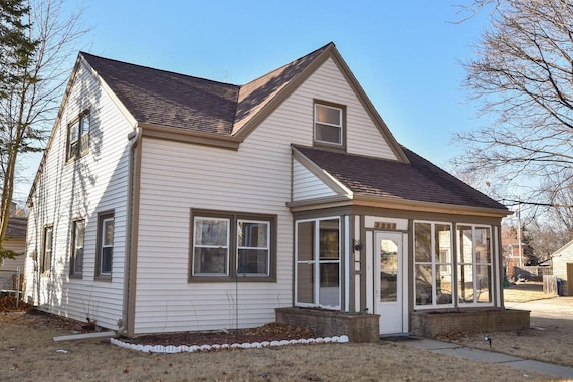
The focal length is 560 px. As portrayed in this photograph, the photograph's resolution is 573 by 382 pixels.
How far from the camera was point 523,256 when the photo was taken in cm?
7201

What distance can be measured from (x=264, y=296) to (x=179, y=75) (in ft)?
23.4

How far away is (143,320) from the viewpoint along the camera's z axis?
11.4 m

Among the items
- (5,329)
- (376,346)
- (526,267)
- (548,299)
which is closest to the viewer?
(376,346)

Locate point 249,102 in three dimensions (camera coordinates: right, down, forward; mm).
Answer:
(-988, -2394, 15006)

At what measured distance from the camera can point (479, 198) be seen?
1514 centimetres

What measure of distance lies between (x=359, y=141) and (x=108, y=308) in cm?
773

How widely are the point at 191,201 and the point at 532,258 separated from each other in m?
57.4

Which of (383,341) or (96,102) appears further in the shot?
(96,102)

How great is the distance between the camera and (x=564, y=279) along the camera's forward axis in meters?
34.9

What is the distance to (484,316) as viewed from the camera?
13.5 meters

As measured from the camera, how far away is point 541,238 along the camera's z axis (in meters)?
62.4

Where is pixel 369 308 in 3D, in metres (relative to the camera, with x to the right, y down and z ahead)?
(1.80, 2.54, 12.18)

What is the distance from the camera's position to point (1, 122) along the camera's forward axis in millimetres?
17262

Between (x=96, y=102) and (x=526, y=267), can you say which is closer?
(x=96, y=102)

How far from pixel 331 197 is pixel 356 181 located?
781mm

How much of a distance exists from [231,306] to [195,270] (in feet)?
3.78

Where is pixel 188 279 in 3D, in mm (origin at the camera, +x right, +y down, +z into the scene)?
(-2121, 1923, 12051)

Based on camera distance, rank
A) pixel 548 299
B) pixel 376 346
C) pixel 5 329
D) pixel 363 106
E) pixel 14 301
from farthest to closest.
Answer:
pixel 548 299 → pixel 14 301 → pixel 363 106 → pixel 5 329 → pixel 376 346

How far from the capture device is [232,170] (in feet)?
42.5

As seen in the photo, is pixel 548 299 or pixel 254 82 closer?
pixel 254 82

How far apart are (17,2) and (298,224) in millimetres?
11445

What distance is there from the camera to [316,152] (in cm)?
1421
